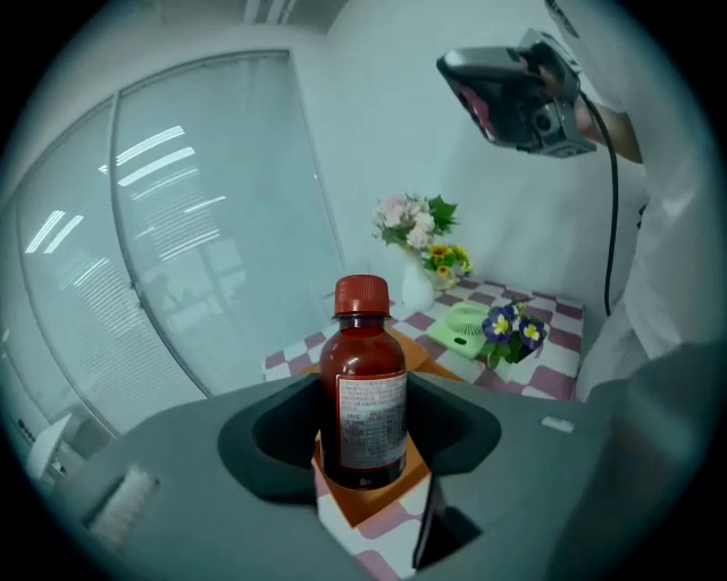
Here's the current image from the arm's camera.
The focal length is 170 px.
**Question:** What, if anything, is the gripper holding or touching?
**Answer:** The gripper is holding a brown bottle with a red cap and a printed label.

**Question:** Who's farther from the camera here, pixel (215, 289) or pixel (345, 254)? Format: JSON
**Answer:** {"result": "pixel (345, 254)"}

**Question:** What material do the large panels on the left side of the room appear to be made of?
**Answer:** The large panels appear to be made of glass.

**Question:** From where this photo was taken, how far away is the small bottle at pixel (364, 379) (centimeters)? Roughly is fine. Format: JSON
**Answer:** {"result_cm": 7}

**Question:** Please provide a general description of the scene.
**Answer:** The photo shows an indoor room with pale walls and large glass panels that reflect the ceiling lights. A table with a checked covering holds flowers and a light green object, while a brown bottle with a red cap stands out in the foreground. On the right, a person in light-coloured clothing is holding up a device with a cable.

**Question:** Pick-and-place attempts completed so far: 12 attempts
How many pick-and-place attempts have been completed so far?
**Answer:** A total of 12 attempts have been completed so far.

